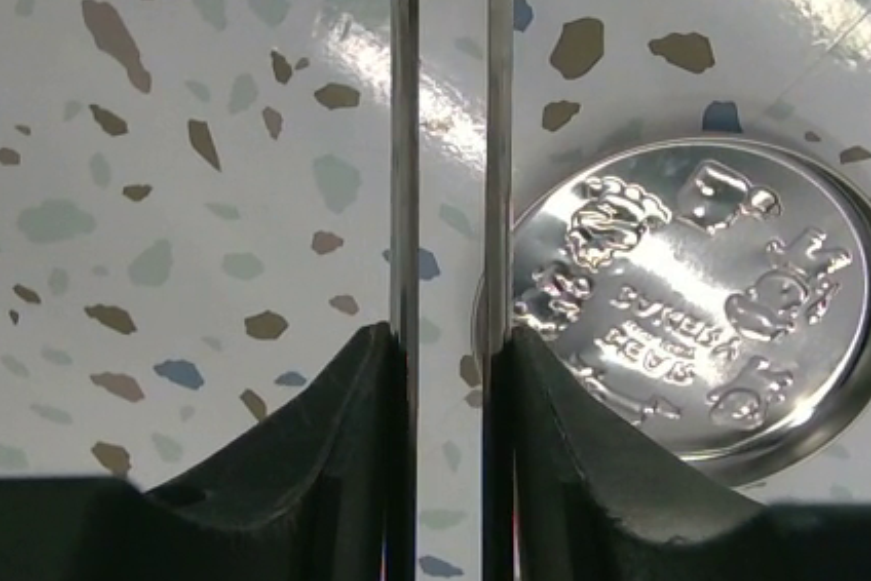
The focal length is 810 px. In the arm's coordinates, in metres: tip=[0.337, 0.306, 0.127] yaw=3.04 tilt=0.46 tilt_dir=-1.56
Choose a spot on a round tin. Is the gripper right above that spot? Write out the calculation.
Round tin: pixel (713, 282)
Where the gripper would land: (475, 157)
Gap right in the picture ≈ 0.080 m
Gap up in the picture ≈ -0.041 m
Picture right, in the arm's axes = (cos(yaw), sin(yaw)) = (cos(3.04), sin(3.04)) = (-0.995, 0.101)
Picture up, in the arm's axes = (-sin(yaw), cos(yaw)) = (-0.101, -0.995)
Move = gap right * picture right + gap up * picture up = 0.080 * (-0.995, 0.101) + (-0.041) * (-0.101, -0.995) = (-0.075, 0.049) m
Target = tip + move = (0.337, 0.306) + (-0.075, 0.049) = (0.262, 0.355) m
Distance to move = sqrt((-0.075)^2 + 0.049^2) = 0.090 m
Lined up (within 0.02 m)? 0.090 >= 0.02, so no
